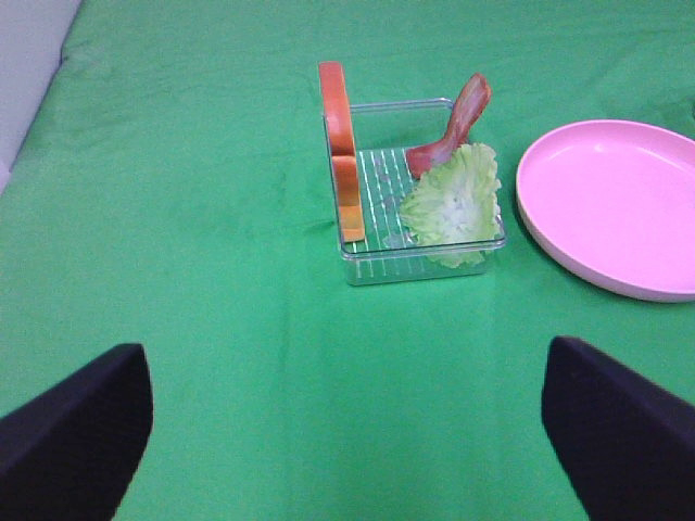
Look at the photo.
<question>Tool tip moves 50 centimeters along its heading. Still short of the lettuce afterwards?</question>
<answer>no</answer>
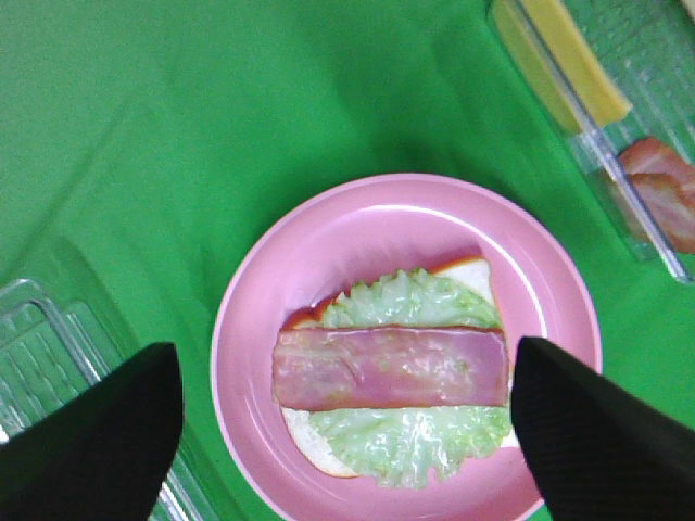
<question>Tool tip moves 46 centimeters along its heading. Still short of the plate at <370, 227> afterwards?</question>
<answer>no</answer>
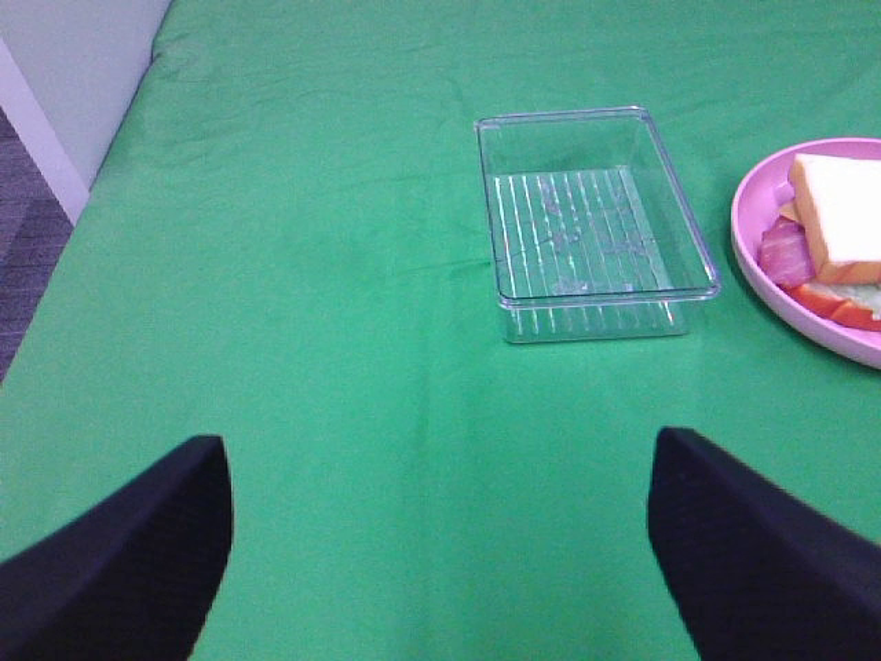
<question>Tool tip moves 48 centimeters along its heading. Still short of the bread slice at <836, 189> afterwards?</question>
<answer>no</answer>
